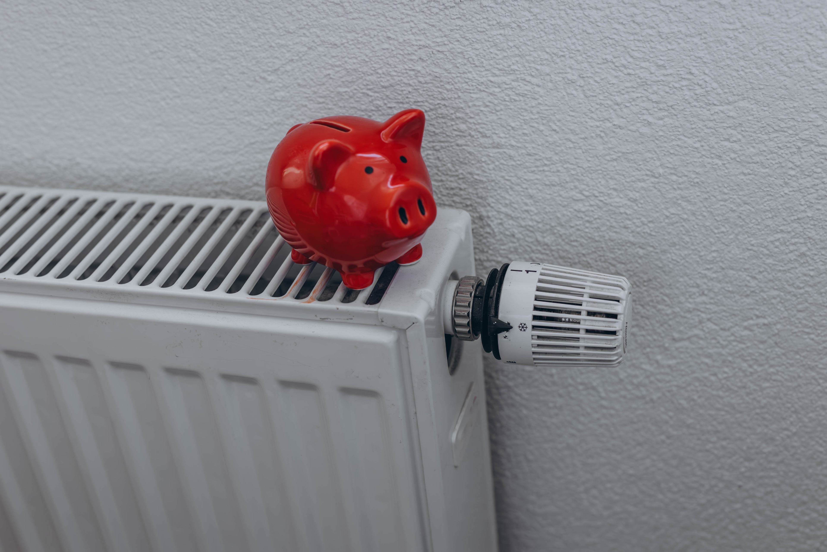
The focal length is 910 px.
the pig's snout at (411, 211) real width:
0.025 metres
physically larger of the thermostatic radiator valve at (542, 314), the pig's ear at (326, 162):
the thermostatic radiator valve
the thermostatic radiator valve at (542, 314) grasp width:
0.049 metres
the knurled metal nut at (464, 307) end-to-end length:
0.031 metres
